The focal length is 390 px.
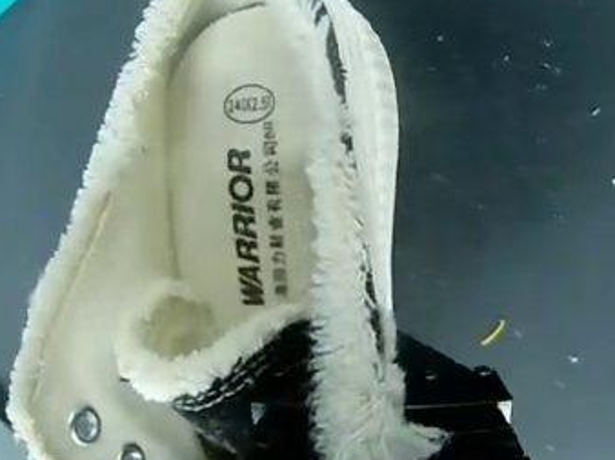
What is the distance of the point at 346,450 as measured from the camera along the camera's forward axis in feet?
0.192

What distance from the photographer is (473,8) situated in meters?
0.105

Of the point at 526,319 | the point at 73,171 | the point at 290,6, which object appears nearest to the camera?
the point at 290,6

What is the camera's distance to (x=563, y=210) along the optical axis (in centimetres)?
10.8

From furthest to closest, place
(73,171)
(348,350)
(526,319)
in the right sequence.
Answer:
(73,171), (526,319), (348,350)

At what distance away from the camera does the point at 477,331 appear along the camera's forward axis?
0.412ft

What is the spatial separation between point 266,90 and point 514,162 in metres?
0.081

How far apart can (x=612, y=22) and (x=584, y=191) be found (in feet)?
0.211

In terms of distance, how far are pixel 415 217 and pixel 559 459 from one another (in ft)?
0.440

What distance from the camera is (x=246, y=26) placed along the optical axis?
4.03 inches

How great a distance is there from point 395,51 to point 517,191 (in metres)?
0.062

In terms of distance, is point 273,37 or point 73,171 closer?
point 273,37

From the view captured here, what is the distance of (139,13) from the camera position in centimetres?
14.5

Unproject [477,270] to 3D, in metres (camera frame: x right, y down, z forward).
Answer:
(0.057, 0.014, 0.122)

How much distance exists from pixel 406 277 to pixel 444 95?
0.208 ft

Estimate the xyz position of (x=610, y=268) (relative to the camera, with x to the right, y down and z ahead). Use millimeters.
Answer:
(106, 16, 106)

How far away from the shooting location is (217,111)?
0.107m

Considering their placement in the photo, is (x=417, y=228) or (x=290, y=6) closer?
(x=290, y=6)

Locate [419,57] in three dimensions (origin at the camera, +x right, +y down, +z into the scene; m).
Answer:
(0.035, -0.057, 0.114)

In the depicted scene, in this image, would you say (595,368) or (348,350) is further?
(595,368)

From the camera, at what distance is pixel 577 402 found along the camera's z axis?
118 mm

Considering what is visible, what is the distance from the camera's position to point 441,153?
11.8 cm

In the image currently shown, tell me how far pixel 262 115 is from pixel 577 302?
0.124 metres
